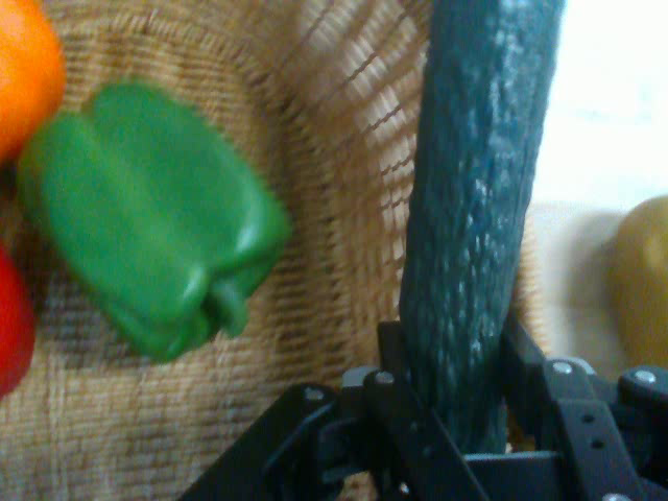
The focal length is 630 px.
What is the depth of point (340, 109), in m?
0.264
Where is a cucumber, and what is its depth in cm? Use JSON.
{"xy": [493, 47], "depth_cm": 13.5}
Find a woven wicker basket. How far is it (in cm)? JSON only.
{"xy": [309, 82], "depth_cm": 26.7}
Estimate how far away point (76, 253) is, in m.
0.179
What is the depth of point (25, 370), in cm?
22.5
